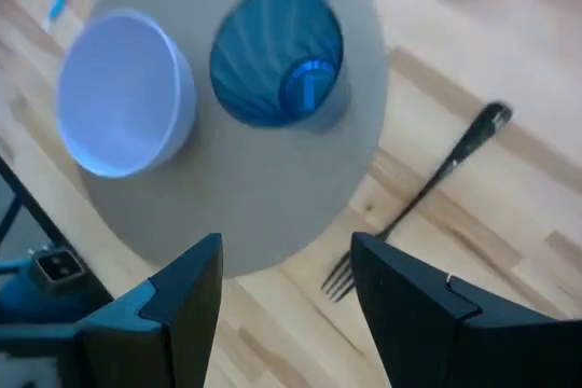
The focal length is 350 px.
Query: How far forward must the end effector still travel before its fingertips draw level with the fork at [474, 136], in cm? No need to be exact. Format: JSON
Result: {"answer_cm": 18}
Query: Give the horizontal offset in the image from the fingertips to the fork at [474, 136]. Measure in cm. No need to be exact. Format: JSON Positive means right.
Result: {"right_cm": 16}
